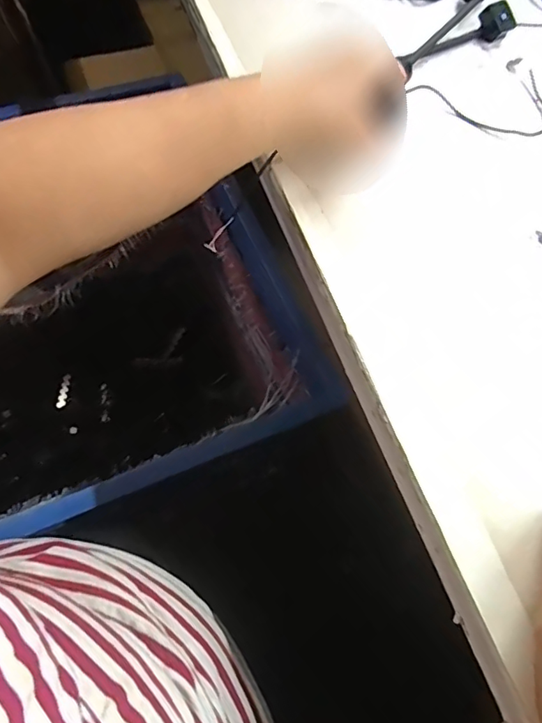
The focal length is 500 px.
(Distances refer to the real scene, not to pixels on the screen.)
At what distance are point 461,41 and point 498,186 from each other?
0.619ft

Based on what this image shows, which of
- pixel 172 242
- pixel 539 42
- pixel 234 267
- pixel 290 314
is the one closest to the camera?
pixel 539 42

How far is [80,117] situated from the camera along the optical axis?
0.282 meters

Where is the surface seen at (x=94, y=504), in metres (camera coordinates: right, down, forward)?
(-0.184, 0.150, 0.528)

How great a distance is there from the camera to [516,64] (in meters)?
0.482

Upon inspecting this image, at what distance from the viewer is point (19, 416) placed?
94.1 centimetres

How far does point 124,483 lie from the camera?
0.538m

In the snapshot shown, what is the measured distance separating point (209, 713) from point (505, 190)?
447 mm

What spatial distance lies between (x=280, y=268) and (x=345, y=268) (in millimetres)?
250

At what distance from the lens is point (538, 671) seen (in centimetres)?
24.2

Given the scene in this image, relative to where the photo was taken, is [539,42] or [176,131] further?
[539,42]

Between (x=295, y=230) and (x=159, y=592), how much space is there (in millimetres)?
299

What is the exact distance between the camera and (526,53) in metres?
0.490

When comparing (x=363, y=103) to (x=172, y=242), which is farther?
(x=172, y=242)

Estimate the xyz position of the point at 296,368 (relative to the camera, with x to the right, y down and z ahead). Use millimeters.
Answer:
(33, 9, 640)

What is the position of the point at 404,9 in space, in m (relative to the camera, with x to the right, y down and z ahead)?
(0.140, -0.368, 0.530)

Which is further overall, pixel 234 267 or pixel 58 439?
pixel 58 439

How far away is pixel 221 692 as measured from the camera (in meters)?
0.349

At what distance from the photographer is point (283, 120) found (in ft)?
1.118

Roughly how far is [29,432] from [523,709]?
35.44 inches

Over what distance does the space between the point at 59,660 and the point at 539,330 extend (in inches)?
14.74

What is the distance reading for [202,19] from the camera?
1.613 feet

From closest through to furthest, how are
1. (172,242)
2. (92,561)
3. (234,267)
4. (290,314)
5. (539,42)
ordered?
(92,561) < (539,42) < (290,314) < (234,267) < (172,242)
